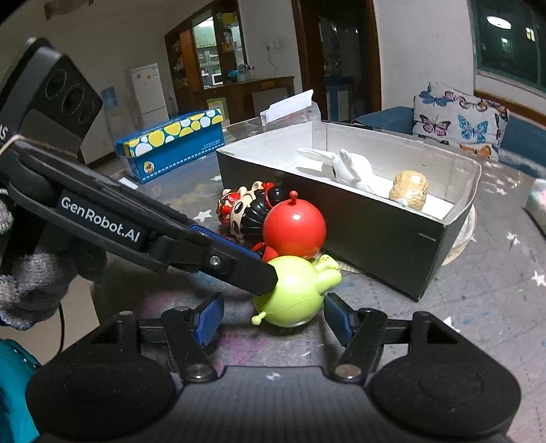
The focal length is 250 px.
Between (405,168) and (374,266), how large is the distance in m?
0.196

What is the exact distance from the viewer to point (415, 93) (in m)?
1.546

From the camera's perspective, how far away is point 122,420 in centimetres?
3.4

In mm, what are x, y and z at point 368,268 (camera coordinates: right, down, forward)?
(80, 27, 202)

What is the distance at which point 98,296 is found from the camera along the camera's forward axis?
0.221 meters

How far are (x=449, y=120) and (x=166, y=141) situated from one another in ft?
5.144

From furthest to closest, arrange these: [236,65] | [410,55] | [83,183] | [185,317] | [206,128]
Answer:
[236,65]
[410,55]
[206,128]
[185,317]
[83,183]

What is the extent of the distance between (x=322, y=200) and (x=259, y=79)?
2419 millimetres

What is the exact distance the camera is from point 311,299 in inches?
5.38

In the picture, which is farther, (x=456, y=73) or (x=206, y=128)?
(x=456, y=73)

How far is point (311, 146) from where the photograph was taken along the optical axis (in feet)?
1.385

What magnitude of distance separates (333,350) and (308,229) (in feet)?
0.284

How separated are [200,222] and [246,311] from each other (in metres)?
0.157

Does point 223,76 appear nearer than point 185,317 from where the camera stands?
No

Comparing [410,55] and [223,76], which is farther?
[223,76]

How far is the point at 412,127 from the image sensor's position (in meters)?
1.394

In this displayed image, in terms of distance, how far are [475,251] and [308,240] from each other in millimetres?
190

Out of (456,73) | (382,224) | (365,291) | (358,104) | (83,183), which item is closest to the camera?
(83,183)

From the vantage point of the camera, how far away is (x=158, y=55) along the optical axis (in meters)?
3.474

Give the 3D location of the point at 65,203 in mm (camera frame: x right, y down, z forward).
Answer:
(-76, -12, 69)

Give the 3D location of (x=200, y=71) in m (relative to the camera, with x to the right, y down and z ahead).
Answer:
(-1.283, -2.918, 3.681)

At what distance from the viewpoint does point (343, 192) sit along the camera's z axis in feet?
0.603

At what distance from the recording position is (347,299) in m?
0.190
